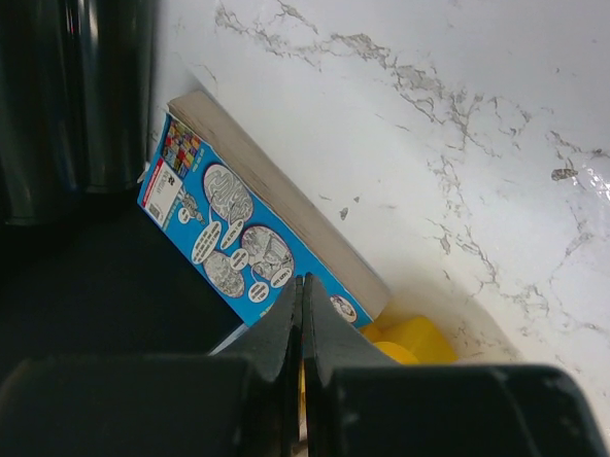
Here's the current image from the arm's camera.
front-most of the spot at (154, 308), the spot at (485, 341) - the spot at (485, 341)
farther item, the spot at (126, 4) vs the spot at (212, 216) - the spot at (212, 216)
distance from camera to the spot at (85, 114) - 27.5 cm
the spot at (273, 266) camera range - 29.5 cm
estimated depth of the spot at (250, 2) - 23.8 cm
